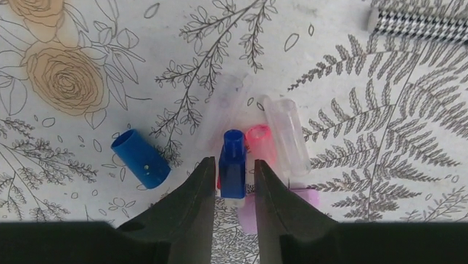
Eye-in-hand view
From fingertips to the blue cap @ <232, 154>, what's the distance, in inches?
0.3in
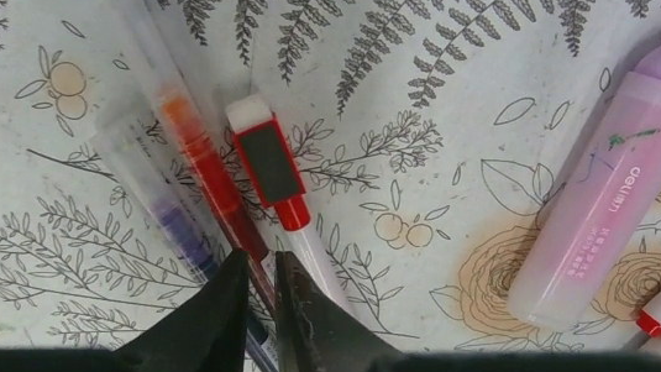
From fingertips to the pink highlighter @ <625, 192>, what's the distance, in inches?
4.1in
